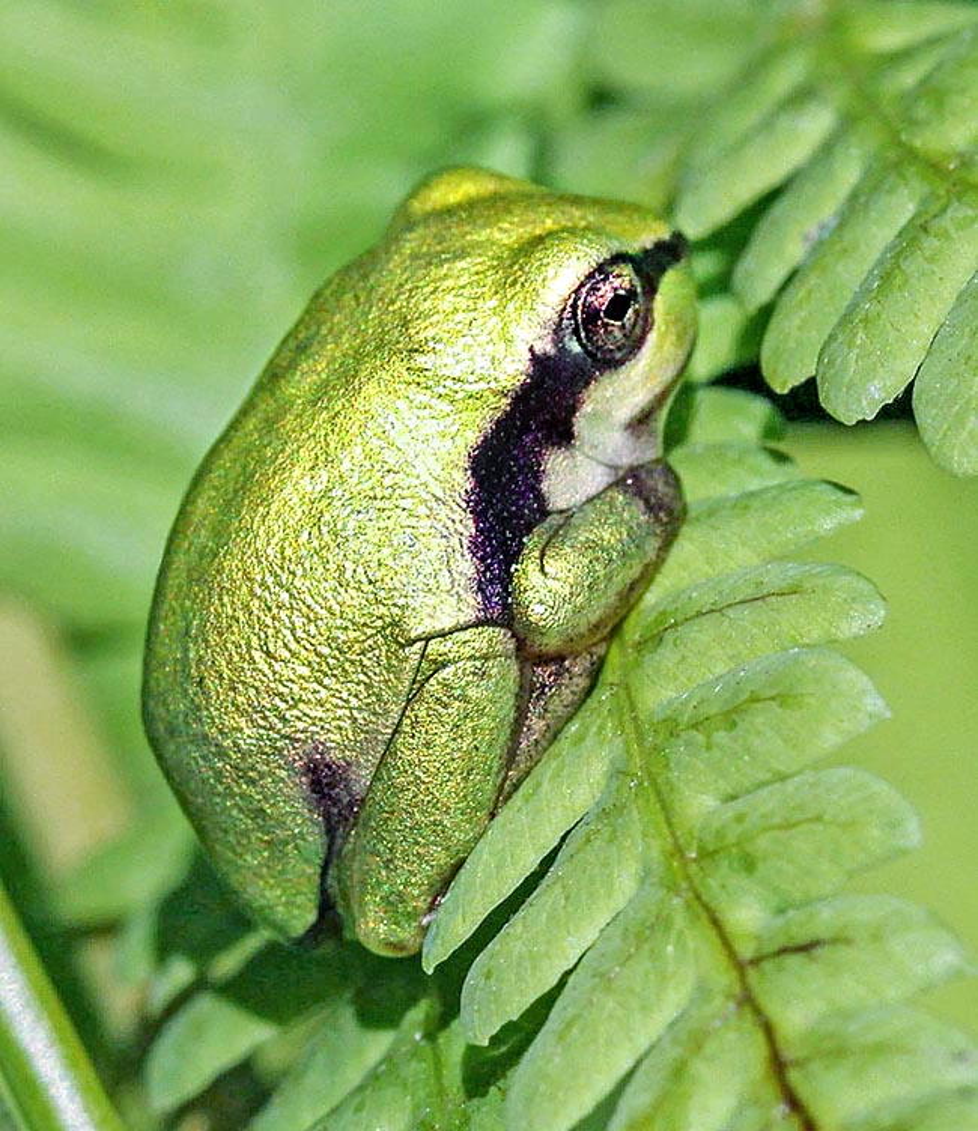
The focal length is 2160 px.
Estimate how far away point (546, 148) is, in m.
0.073
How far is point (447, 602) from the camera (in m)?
0.055
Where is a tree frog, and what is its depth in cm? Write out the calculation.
Position in the image: (416, 548)
Edge pixels: (253, 909), (578, 199)
Size in pixels = sqrt((578 - 253)^2 + (909 - 199)^2) = 781 px
Actual size: about 2.0 cm
Distance = focal length * actual size / size in pixels = 2160 * 2.0 / 781 = 5.5 cm
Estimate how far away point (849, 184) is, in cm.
5.6
